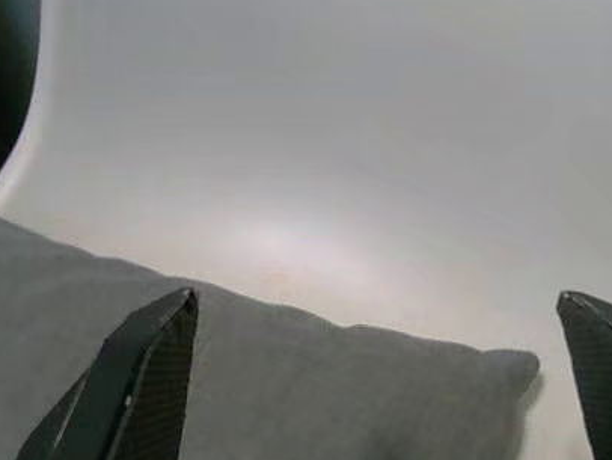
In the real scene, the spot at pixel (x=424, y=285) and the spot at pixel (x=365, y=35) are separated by 0.13m, point to point.
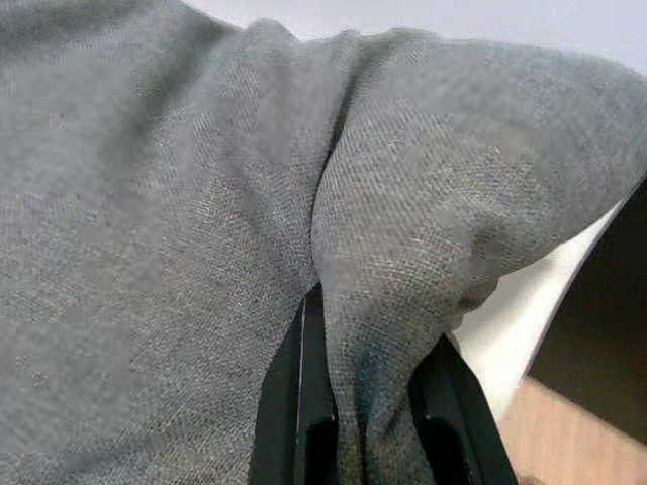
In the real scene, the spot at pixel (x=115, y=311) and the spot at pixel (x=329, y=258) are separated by 0.05m, point to point.
